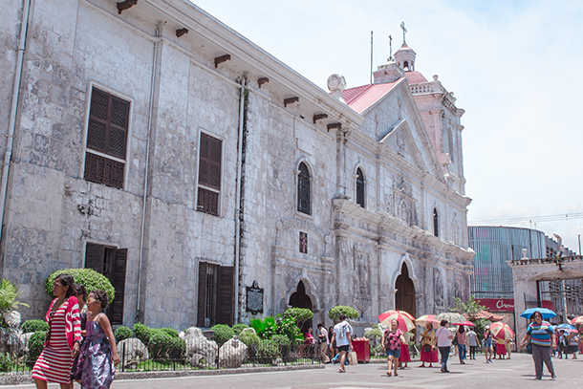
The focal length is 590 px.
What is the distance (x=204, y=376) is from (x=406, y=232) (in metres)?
18.5

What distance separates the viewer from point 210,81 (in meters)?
18.7

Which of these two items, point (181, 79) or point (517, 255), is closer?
point (181, 79)

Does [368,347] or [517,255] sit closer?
[368,347]

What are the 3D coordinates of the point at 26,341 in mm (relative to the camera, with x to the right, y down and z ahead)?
(-5189, 2880, 11531)

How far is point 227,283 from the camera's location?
1795 cm

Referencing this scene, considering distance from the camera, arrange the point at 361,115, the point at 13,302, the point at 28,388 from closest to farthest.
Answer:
the point at 28,388
the point at 13,302
the point at 361,115

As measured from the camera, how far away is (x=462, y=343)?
69.6 ft

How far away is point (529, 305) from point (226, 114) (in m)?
29.8

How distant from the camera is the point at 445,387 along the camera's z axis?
1084 centimetres

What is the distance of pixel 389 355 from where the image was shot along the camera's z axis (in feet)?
49.5

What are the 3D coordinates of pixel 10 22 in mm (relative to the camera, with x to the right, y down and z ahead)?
(-6287, -3843, 13164)

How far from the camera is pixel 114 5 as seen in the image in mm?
15805

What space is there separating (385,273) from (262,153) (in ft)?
32.7

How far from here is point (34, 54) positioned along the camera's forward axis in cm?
1345

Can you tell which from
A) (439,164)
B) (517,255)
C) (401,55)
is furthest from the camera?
(517,255)

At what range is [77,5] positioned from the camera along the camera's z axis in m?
14.6

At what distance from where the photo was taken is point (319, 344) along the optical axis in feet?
66.8

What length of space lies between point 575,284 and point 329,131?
56474 mm

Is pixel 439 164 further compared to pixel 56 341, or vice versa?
pixel 439 164

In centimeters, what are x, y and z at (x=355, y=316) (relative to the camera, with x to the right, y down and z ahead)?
(233, 449, 2162)

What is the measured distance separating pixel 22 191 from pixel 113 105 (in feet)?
12.1

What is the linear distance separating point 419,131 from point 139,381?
83.0ft
